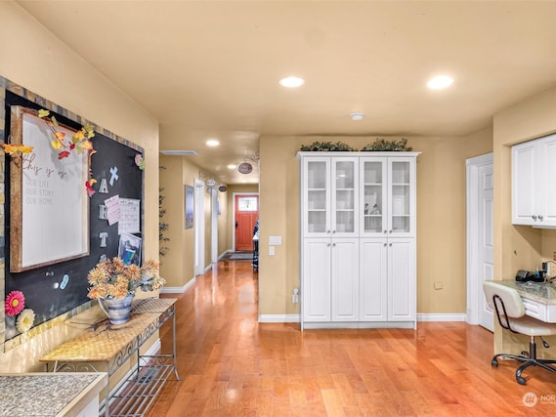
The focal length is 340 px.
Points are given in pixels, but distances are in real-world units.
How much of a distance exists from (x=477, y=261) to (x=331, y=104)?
2.98 metres

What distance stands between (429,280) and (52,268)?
14.3ft

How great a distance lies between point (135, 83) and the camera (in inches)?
106

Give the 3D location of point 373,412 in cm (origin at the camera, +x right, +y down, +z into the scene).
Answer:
(70, 150, 249)

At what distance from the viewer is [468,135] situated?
14.9 ft

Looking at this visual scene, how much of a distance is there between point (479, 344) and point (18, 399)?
420 centimetres

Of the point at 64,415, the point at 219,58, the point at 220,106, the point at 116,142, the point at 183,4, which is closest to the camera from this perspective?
the point at 64,415

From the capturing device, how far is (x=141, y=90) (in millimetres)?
2830

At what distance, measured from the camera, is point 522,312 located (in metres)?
2.83

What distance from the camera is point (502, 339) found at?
3348 millimetres

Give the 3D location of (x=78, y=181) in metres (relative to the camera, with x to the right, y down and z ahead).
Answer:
(-1.26, -0.17, 2.17)

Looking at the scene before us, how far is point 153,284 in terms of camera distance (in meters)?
2.56

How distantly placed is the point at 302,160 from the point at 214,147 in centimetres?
169

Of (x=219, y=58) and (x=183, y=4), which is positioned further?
(x=219, y=58)

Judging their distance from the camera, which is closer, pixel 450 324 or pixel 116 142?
pixel 116 142

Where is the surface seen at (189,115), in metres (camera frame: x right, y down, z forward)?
(-0.93, -0.97, 3.58)

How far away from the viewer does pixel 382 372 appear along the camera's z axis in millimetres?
3126

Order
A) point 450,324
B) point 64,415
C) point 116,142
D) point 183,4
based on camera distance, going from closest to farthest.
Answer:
point 64,415 → point 183,4 → point 116,142 → point 450,324

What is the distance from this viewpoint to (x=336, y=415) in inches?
96.4

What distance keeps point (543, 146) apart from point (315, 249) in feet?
8.29

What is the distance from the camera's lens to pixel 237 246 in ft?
40.2

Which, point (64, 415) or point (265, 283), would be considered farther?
point (265, 283)

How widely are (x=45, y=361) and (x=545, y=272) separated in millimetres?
3990
